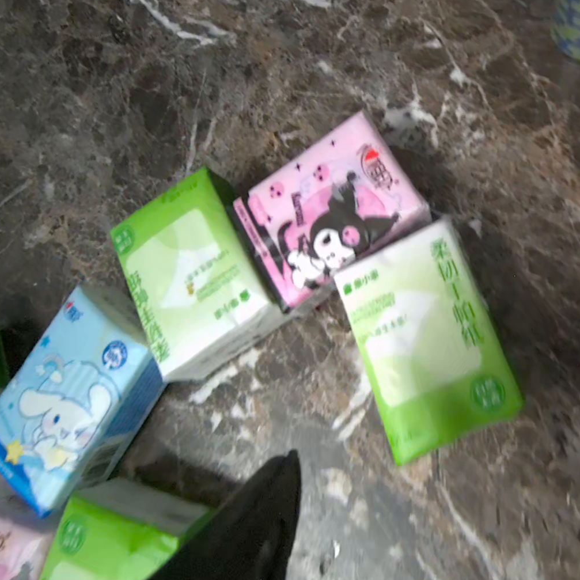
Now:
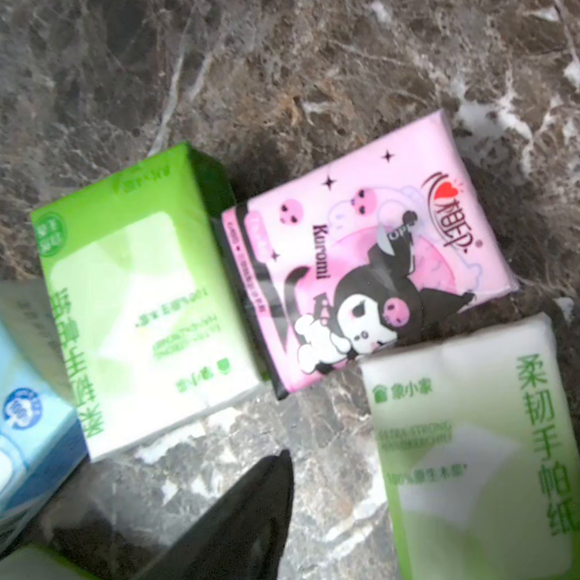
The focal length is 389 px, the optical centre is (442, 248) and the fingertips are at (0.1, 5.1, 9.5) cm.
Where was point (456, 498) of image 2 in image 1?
[402, 338]
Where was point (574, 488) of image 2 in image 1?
[478, 315]
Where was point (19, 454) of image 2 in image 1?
[115, 387]
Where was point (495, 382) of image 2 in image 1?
[417, 261]
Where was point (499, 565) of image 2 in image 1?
[434, 373]
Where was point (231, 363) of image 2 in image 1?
[249, 292]
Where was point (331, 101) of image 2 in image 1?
[299, 129]
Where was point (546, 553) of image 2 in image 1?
[465, 359]
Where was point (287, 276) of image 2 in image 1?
[278, 229]
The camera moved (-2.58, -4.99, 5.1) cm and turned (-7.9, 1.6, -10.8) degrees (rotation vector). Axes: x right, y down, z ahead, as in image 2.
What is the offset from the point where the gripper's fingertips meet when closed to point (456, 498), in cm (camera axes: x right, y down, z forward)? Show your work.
Same point in image 1: (402, 338)
Lens distortion: small
With the camera's turn undone = (402, 338) rotated by (7.9, -1.6, 10.8) degrees = (381, 274)
Shift in y = 274 - 498 = -224 px
Pixels from centre = 274 - 248 = 26 px
Depth = (focal length * move down - pixels from centre * move ahead) / shift = (389 * (-4.99) - 26 * 5.1) / (-224) = (-1941.11 - 132.6) / (-224) = -2073.71 / (-224) = 9.3 cm
Right of the camera: about 0.3 cm
Down from the camera: about 5.5 cm
From the fingertips = (right, down, depth) - fingertips = (0.3, 5.5, 9.3) - (0.1, 5.1, 9.5) = (0.2, 0.4, -0.2) cm
Would closing now pinch that exact spot? yes
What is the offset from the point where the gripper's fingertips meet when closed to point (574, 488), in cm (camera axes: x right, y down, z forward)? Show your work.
Same point in image 1: (478, 315)
Lens distortion: small
With the camera's turn undone = (478, 315) rotated by (7.9, -1.6, 10.8) degrees = (459, 265)
Shift in y = 265 - 488 = -223 px
Pixels from centre = 265 - 248 = 17 px
Depth = (focal length * move down - pixels from centre * move ahead) / shift = (389 * (-4.99) - 17 * 5.1) / (-223) = (-1941.11 - 86.7) / (-223) = -2027.81 / (-223) = 9.1 cm
Right of the camera: about 3.1 cm
Down from the camera: about 5.2 cm
From the fingertips = (right, down, depth) - fingertips = (3.1, 5.2, 9.1) - (0.1, 5.1, 9.5) = (3.0, 0.1, -0.4) cm
Would closing now pinch that exact spot? maybe
